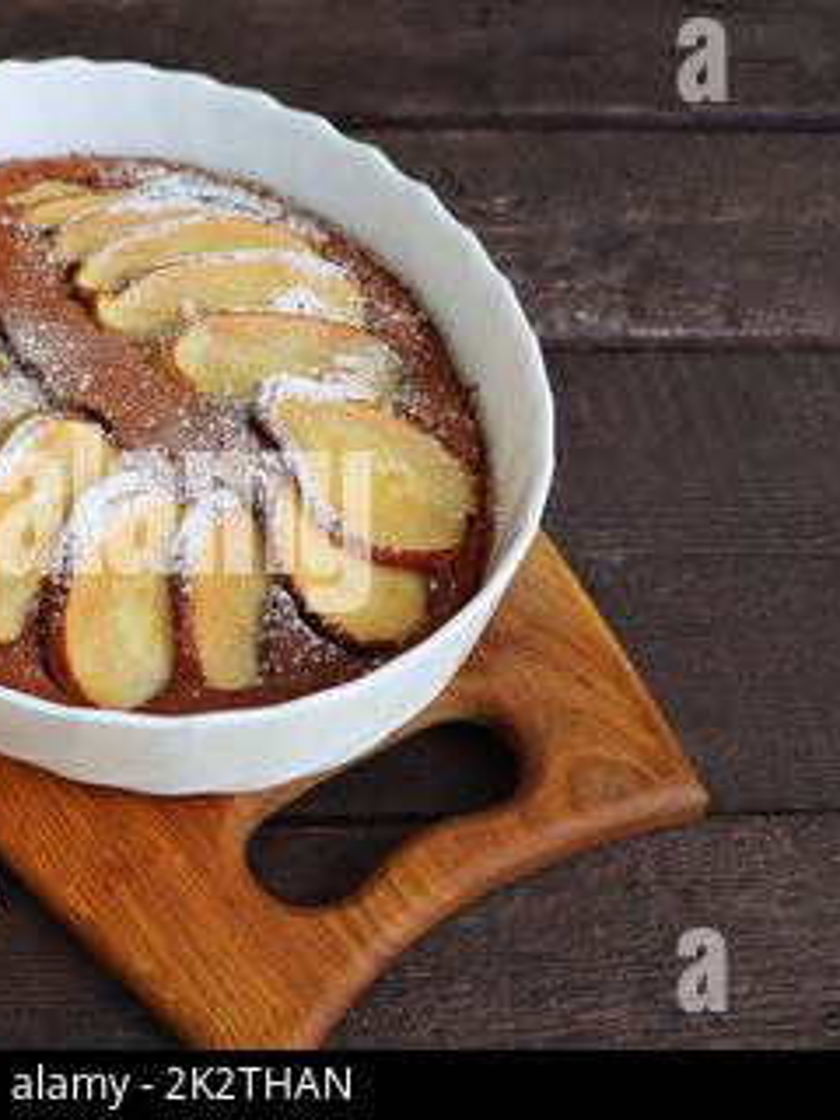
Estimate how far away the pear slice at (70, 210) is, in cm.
82.6
